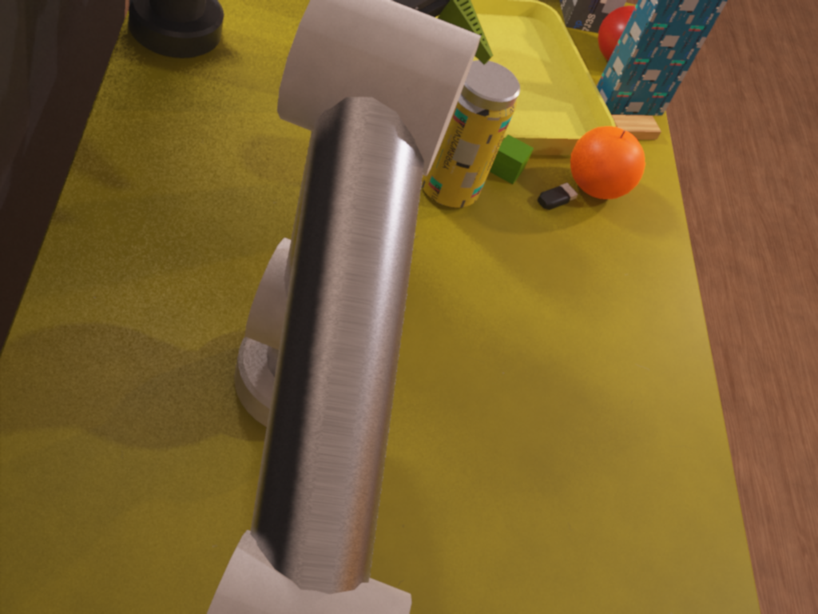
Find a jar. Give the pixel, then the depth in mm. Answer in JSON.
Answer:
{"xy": [473, 135], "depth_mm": 1018}

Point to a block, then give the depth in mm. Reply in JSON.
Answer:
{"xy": [638, 126], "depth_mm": 1251}

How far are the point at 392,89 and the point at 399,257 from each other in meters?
0.092

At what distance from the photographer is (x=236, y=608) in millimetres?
499

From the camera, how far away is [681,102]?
2612 millimetres

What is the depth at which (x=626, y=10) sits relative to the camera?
4.278 ft

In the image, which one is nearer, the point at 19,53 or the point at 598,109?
the point at 19,53

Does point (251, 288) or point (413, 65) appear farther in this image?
point (251, 288)

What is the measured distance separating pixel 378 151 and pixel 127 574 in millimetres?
399

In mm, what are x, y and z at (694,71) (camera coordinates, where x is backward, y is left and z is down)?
(-2719, -756, -623)

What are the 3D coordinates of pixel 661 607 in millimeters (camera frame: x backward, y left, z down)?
(-860, -211, 251)

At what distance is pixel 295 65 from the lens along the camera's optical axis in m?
0.568

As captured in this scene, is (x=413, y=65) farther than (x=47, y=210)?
No

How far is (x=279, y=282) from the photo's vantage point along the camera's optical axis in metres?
0.789

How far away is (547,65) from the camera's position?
1.306m

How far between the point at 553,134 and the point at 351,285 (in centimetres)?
73.0

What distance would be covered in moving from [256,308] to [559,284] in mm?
393

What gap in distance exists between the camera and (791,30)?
9.782 feet

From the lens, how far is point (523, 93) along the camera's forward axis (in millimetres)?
1256
